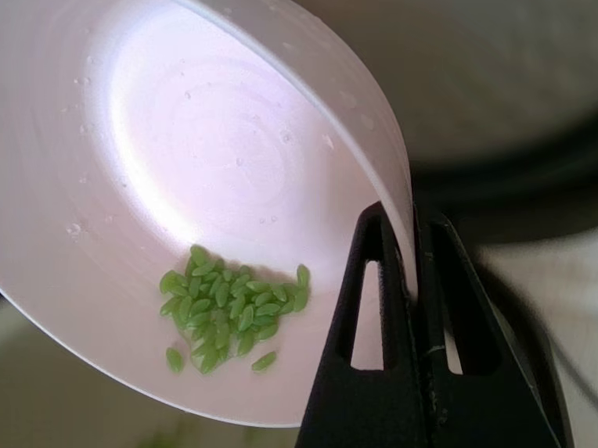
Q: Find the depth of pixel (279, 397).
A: Relative to the camera, pixel (279, 397) sits at a depth of 7.2 in.
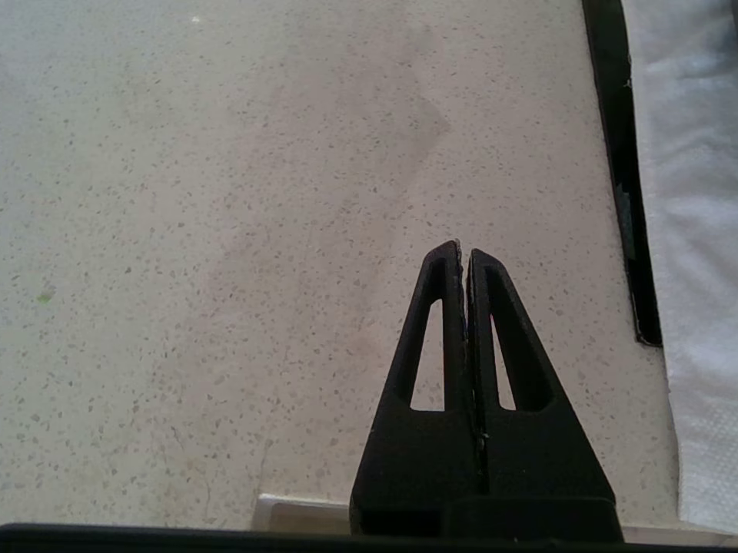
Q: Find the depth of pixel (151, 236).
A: Relative to the camera, pixel (151, 236) sits at a depth of 11.5 in.
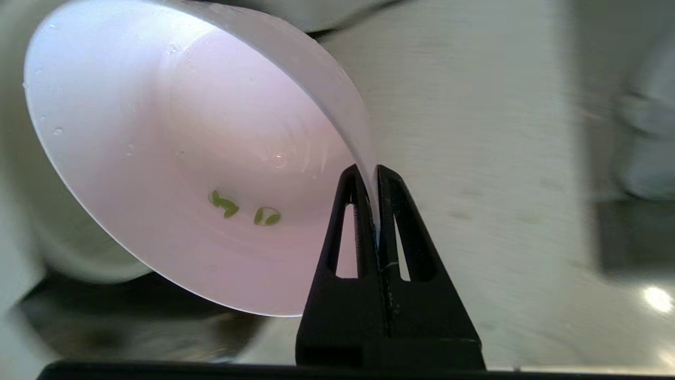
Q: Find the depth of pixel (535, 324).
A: Relative to the camera, pixel (535, 324) sits at a depth of 14.3 in.
